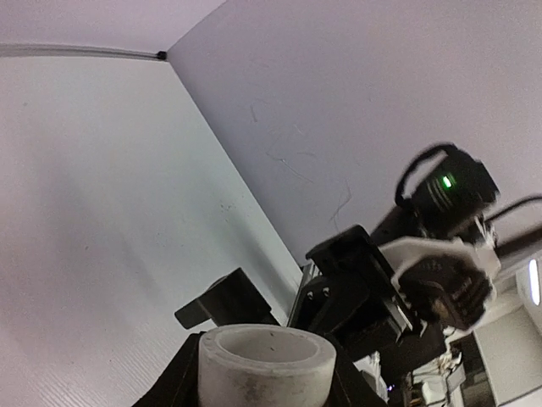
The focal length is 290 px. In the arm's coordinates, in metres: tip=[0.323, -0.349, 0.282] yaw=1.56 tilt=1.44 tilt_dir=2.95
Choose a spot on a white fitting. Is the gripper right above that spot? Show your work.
White fitting: pixel (252, 365)
Spot straight below the gripper: (264, 344)
Offset right in the image: about -0.023 m
Offset up in the image: about -0.017 m
Image right, in the arm's axes = (cos(yaw), sin(yaw)) = (cos(1.56), sin(1.56)) = (0.011, 1.000)
Image up, in the arm's axes = (-sin(yaw), cos(yaw)) = (-1.000, 0.011)
Move = offset right * image right + offset up * image up = -0.023 * (0.011, 1.000) + (-0.017) * (-1.000, 0.011) = (0.017, -0.023) m
New position = tip + move = (0.323, -0.349) + (0.017, -0.023) = (0.340, -0.372) m
Distance to move = sqrt(0.017^2 + (-0.023)^2) = 0.029 m
Lined up (within 0.02 m)? 0.029 >= 0.02, so no
